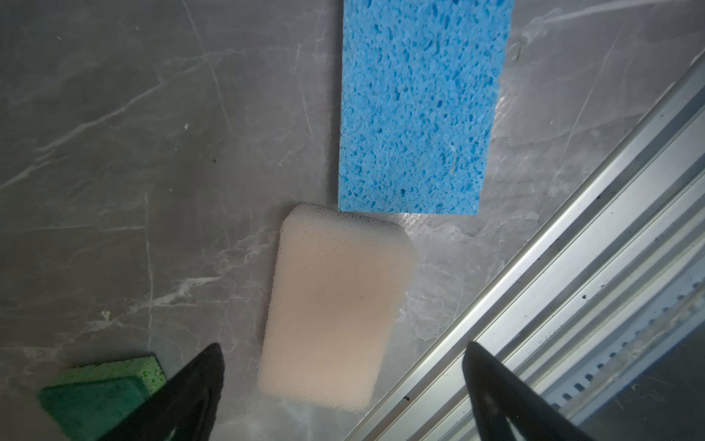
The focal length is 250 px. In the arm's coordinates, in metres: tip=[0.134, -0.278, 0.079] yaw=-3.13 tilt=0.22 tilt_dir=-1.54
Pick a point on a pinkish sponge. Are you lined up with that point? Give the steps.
Pinkish sponge: at (332, 309)
Where the gripper would land: (345, 299)
Offset right in the image ≈ -0.007 m
Offset up in the image ≈ -0.006 m
Image right, in the arm's axes = (cos(yaw), sin(yaw)) = (cos(-3.13), sin(-3.13)) = (-1.000, -0.012)
Image up, in the arm's axes = (-sin(yaw), cos(yaw)) = (0.012, -1.000)
Move = offset right · image right + offset up · image up = -0.007 · (-1.000, -0.012) + (-0.006) · (0.012, -1.000) = (0.007, 0.006) m
New position = tip + move = (0.134, -0.278) + (0.007, 0.006) = (0.141, -0.272) m
Length of the move = √(0.007² + 0.006²) = 0.009 m
Lined up (within 0.02 m)? 0.009 < 0.02, so yes
